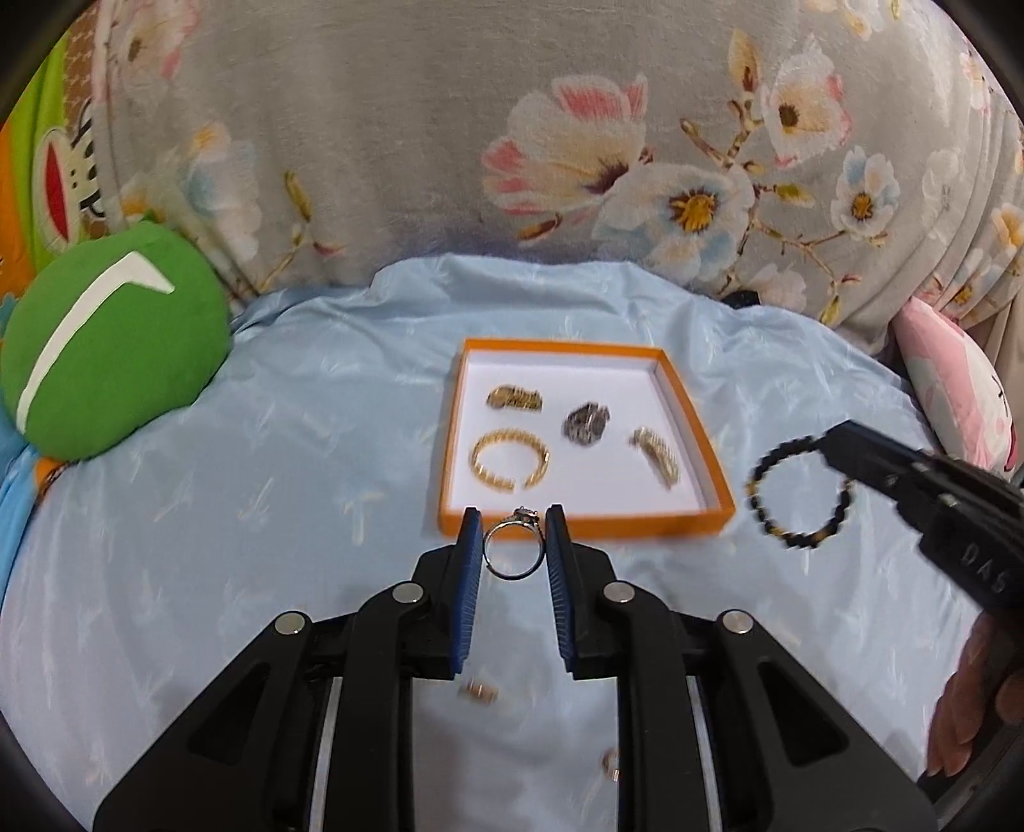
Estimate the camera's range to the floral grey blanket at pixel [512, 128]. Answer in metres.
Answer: Approx. 0.330 m
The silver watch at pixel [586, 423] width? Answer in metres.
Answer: Approx. 0.033 m
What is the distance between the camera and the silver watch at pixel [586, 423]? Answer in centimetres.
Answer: Approx. 32.4 cm
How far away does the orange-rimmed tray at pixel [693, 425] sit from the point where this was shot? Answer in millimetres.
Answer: Approx. 319 mm
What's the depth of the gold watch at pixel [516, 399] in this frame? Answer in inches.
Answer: Approx. 13.8 in
